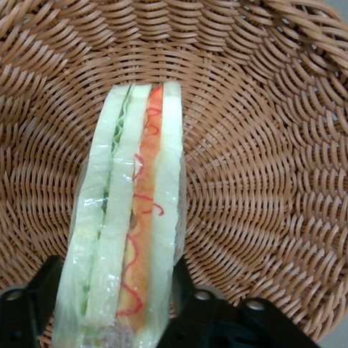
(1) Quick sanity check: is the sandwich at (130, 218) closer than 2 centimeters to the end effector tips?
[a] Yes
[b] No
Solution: [b]
